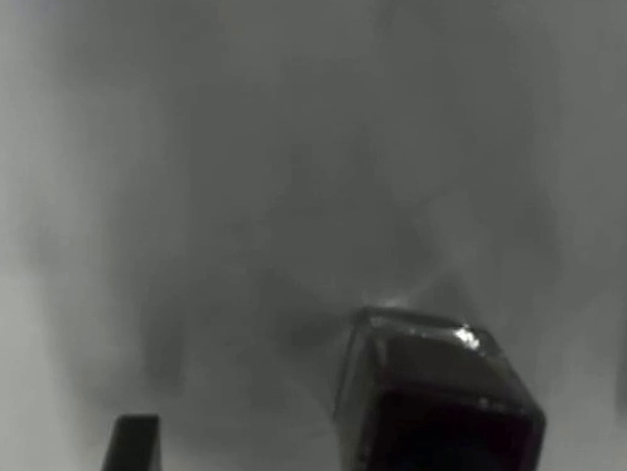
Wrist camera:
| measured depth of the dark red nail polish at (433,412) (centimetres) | 14.3 |
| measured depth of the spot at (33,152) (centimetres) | 17.4 |
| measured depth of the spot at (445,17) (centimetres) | 17.1 |
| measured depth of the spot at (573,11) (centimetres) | 17.2 |
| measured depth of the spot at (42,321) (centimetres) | 18.1 |
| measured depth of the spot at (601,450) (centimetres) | 18.8 |
